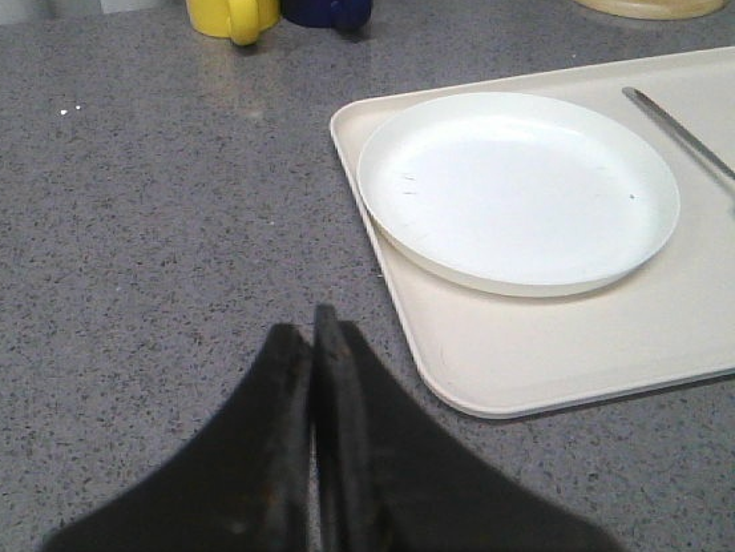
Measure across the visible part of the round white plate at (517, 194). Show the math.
Actual size ≈ 18.2 cm
Edge pixels: (360, 194), (678, 194)
Size in pixels = 678 - 360 = 318 px
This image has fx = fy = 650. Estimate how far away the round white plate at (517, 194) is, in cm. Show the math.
Depth = focal length · actual size / size in pixels = 650 · 18.2 / 318 = 37.2 cm
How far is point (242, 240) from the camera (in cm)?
39.0
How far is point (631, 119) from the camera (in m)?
0.462
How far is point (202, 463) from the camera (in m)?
0.074
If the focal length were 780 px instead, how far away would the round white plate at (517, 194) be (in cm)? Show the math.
Depth = focal length · actual size / size in pixels = 780 · 18.2 / 318 = 44.6 cm
